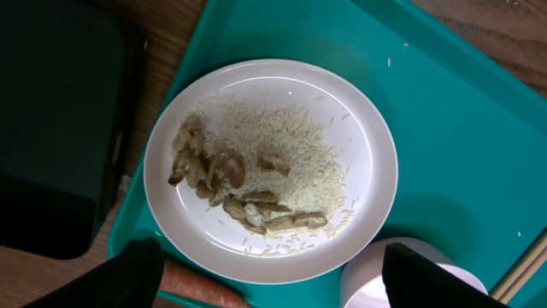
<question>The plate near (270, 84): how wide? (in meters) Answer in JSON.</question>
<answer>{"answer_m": 0.183}</answer>
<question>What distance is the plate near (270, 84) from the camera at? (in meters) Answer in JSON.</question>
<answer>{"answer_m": 0.191}</answer>
